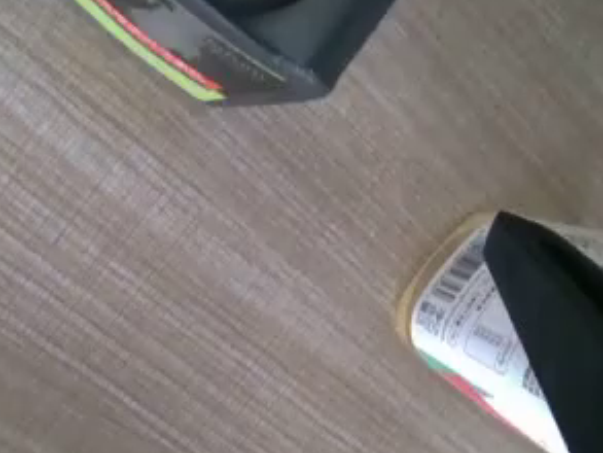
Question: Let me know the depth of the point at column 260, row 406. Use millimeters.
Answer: 256 millimeters.

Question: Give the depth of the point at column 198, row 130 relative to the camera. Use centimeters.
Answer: 23.1 centimeters.

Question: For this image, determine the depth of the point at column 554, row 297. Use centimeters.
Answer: 11.1 centimeters.

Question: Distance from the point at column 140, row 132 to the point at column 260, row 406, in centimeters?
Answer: 11.2 centimeters.

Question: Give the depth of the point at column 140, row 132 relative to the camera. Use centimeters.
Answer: 22.4 centimeters.

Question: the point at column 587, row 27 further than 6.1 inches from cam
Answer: Yes.

